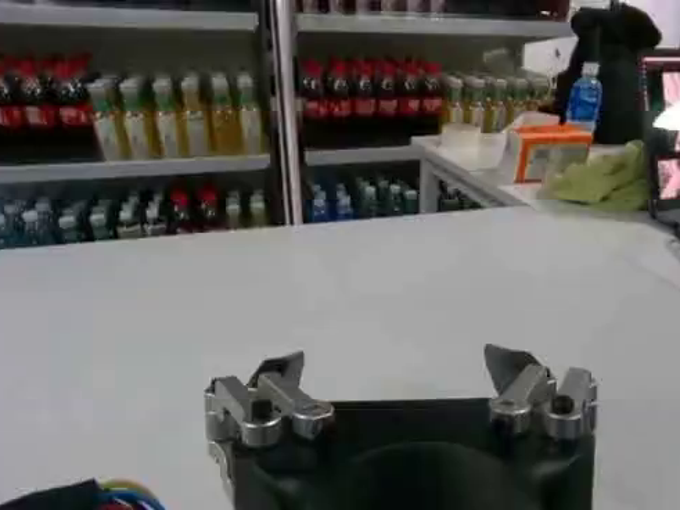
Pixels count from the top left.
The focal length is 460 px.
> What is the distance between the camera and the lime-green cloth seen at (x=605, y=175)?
69.7 centimeters.
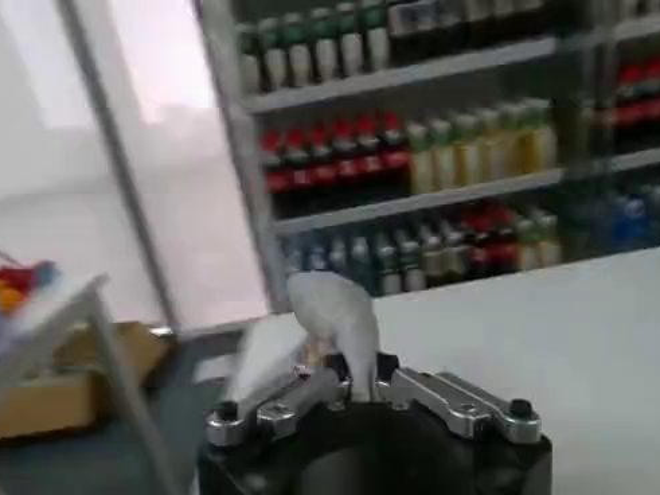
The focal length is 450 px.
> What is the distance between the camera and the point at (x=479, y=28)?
124.2 centimeters.
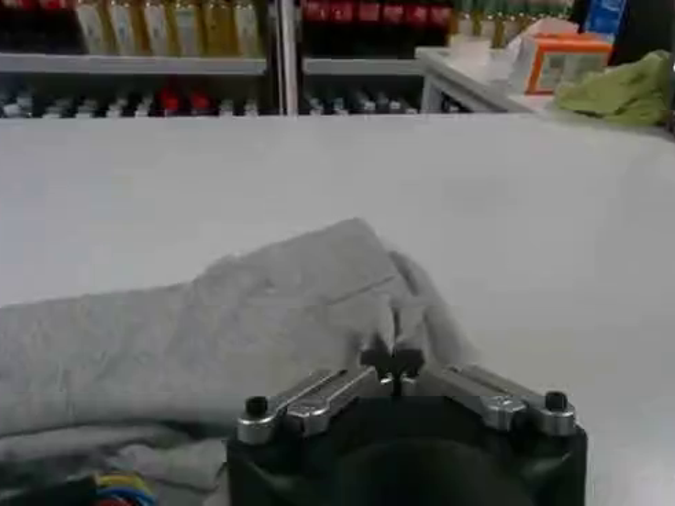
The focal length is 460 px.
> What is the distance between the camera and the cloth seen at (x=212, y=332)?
24.3 centimeters.
